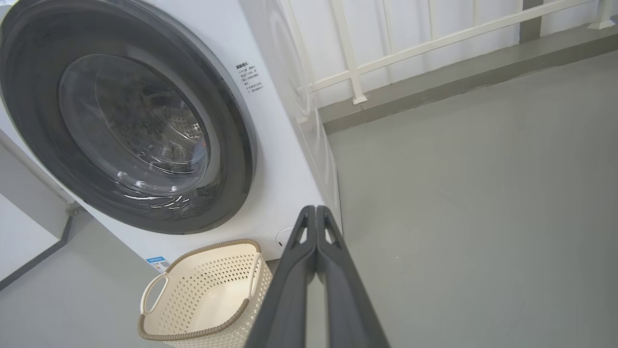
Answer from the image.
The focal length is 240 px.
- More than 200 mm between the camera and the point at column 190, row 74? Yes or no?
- yes
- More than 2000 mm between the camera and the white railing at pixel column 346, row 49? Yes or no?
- no
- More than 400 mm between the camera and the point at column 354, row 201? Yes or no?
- yes
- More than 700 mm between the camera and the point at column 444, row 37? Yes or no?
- yes
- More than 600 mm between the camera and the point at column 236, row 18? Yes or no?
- no
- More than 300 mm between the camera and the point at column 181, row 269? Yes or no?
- yes
